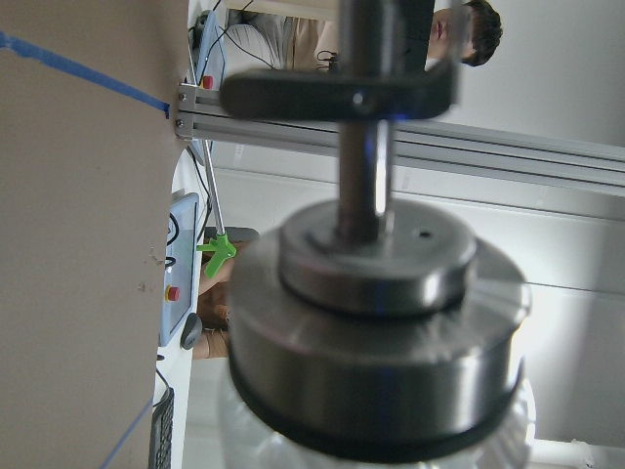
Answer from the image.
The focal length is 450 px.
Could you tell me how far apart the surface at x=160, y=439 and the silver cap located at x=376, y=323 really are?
107.7 cm
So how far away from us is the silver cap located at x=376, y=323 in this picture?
13.2 cm
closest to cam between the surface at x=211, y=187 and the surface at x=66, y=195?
the surface at x=66, y=195
